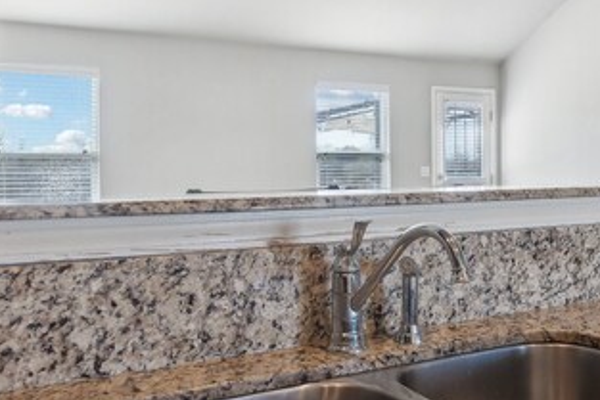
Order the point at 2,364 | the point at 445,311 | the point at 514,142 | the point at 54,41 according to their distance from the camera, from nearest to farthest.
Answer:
the point at 2,364
the point at 445,311
the point at 54,41
the point at 514,142

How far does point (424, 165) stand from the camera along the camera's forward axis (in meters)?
7.20

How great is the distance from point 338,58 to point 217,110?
1.43 metres

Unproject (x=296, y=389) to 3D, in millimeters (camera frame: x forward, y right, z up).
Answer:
(951, -2, -274)

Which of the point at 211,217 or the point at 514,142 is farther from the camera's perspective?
the point at 514,142

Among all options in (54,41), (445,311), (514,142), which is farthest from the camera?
(514,142)

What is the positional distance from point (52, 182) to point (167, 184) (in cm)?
94

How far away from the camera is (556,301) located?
50.3 inches

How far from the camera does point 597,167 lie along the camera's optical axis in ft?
19.6

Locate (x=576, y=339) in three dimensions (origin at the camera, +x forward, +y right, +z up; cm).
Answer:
(109, 49, -25)

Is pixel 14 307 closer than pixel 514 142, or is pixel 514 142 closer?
pixel 14 307

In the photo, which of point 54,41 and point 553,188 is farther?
point 54,41

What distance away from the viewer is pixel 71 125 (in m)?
5.79

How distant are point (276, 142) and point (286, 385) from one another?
5.63 m

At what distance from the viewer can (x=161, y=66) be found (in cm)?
609

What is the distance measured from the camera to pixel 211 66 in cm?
626

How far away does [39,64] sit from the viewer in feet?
18.7

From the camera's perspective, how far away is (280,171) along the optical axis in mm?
6527

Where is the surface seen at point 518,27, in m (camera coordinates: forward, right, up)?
(6.68, 2.39, 1.89)

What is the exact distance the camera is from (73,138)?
19.0ft

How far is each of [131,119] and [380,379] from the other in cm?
535

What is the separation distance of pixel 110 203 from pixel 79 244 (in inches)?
2.7

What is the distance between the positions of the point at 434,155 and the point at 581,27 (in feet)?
6.94
